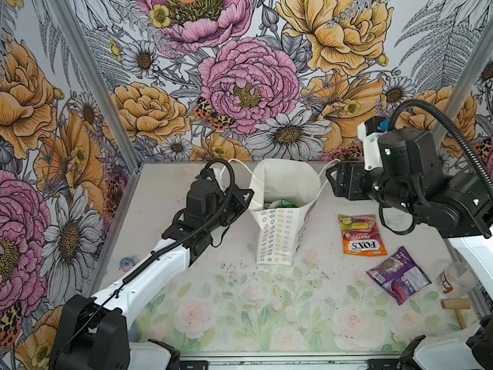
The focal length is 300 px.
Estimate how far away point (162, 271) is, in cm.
52.5
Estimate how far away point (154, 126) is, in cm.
113.3
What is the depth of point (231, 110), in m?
1.085
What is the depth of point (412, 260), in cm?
92.9
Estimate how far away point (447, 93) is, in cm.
104.0
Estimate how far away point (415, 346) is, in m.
0.674
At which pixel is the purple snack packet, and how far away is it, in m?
(399, 275), 0.892 m
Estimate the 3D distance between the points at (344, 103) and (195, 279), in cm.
77.5
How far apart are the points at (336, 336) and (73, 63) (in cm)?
108.0
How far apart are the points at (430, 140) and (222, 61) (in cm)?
73.7
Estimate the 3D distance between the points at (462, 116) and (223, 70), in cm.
82.2
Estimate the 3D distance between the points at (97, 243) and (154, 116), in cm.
48.6
